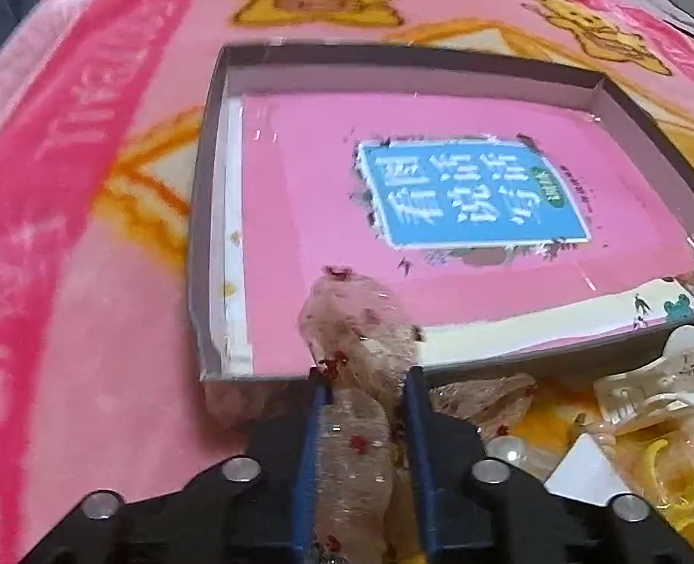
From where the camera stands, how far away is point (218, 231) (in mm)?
209

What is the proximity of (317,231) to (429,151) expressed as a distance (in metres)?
0.10

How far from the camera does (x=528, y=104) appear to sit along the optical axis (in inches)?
12.70

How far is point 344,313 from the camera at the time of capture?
0.11 meters

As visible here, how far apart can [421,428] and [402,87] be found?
270 millimetres

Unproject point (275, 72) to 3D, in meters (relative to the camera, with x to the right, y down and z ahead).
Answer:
(-0.047, -0.137, 0.279)

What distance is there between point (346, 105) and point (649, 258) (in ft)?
0.71

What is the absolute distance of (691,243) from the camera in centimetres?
24.9

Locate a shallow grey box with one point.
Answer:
(207, 214)

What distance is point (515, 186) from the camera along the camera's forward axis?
25.2cm

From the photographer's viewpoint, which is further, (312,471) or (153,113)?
(153,113)

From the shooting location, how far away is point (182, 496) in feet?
0.23

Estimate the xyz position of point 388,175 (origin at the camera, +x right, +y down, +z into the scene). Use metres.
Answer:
(0.023, -0.058, 0.247)

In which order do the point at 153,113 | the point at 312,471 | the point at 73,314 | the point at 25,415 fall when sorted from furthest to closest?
the point at 153,113, the point at 73,314, the point at 25,415, the point at 312,471

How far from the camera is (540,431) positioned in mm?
170

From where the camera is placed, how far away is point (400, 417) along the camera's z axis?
0.11m

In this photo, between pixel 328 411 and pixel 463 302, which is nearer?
pixel 328 411

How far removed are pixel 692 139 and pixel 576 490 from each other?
0.41 meters
